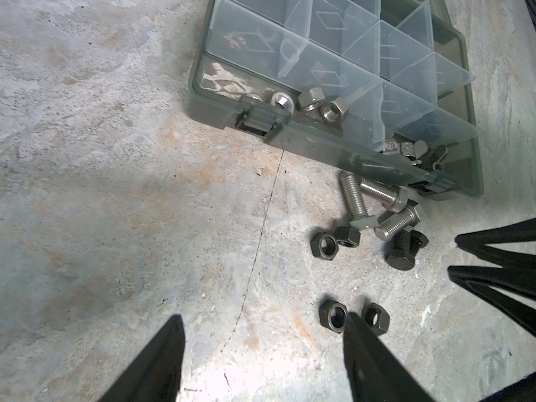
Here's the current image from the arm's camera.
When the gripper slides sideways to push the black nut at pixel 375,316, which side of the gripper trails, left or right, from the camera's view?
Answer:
Left
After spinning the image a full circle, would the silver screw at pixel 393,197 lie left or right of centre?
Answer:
Right
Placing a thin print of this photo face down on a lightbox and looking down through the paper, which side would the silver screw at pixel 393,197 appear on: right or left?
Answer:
Left
